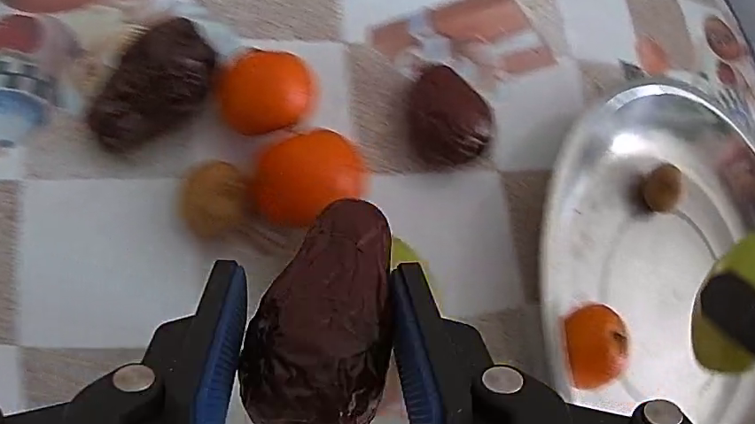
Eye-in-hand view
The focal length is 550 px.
[request] What's the grasp width for the wrinkled dark brown fruit @ x=160, y=82? Measure in cm.
[reply] about 3.3 cm
[request] Given the wrinkled dark brown fruit @ x=160, y=82 and the bigger wrinkled dark fruit @ x=313, y=366, return the one farther from the camera.
[reply] the wrinkled dark brown fruit
[request] What distance separates the wrinkled dark brown fruit @ x=160, y=82 from the bigger wrinkled dark fruit @ x=313, y=366? Measure in cm.
[reply] about 12.3 cm
